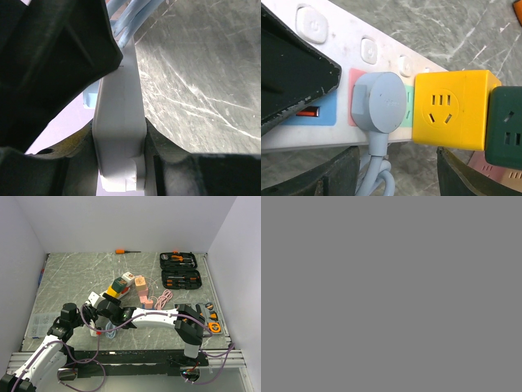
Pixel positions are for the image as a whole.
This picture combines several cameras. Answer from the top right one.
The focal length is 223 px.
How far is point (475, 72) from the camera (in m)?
0.16
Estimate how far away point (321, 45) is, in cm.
11.1
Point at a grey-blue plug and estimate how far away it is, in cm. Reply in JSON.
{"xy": [382, 102], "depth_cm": 13.1}
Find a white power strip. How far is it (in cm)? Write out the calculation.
Location: (339, 57)
Edges: (345, 144), (355, 16)
Size in the image = sqrt((355 - 345)^2 + (144 - 16)^2) = 128 px
Real size: about 7.5 cm
Distance from the camera = focal length * real size / size in the image = 223 * 7.5 / 128 = 13.1 cm
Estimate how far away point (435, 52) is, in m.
0.34
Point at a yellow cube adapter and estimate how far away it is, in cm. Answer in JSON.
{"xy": [452, 105], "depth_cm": 16.8}
